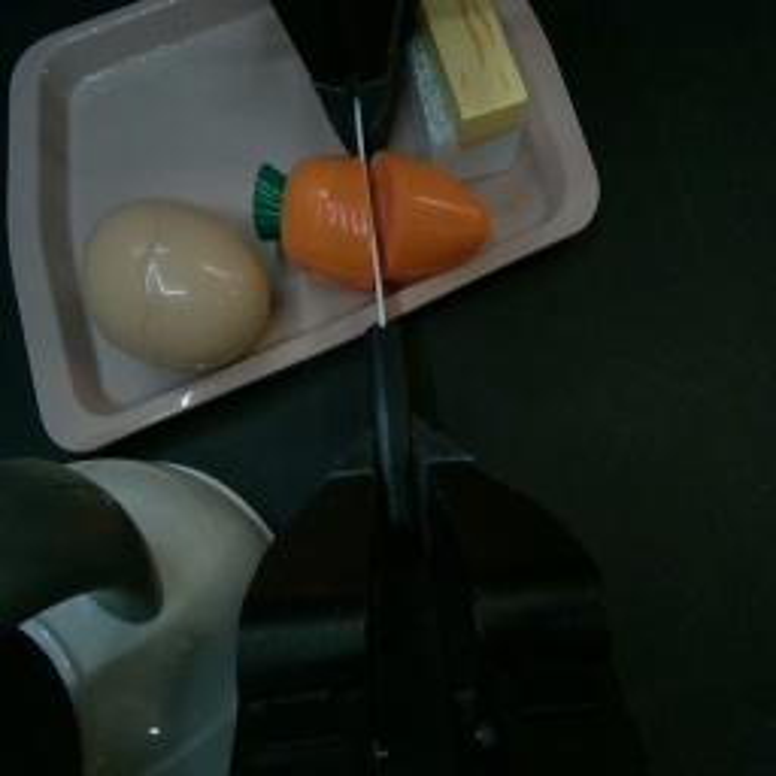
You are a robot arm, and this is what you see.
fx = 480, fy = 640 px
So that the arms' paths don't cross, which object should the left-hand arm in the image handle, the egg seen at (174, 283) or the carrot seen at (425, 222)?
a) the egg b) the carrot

a

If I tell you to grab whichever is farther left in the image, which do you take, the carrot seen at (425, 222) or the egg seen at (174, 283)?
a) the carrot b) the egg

b

